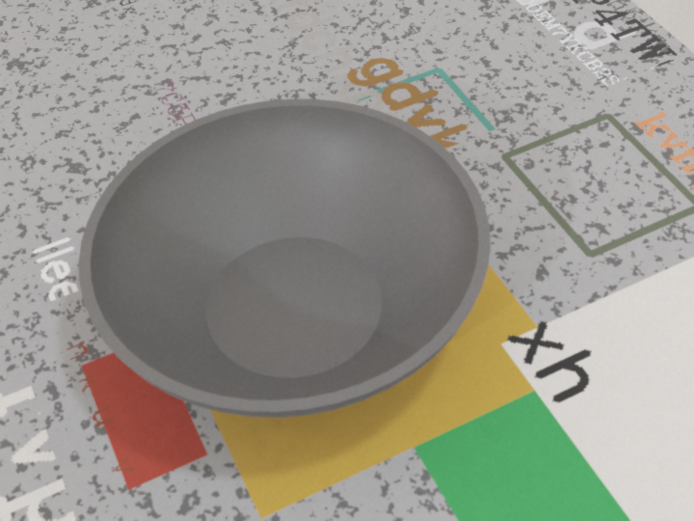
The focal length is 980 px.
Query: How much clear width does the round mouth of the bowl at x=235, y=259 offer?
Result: Around 113 mm
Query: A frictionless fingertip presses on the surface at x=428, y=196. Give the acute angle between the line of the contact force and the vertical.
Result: Around 53°
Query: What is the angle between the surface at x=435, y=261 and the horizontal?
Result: Around 46°
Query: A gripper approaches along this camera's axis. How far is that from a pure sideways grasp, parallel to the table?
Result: Around 50°
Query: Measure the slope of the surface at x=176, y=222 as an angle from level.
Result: Around 45°
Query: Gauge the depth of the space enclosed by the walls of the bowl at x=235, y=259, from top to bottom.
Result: Around 33 mm
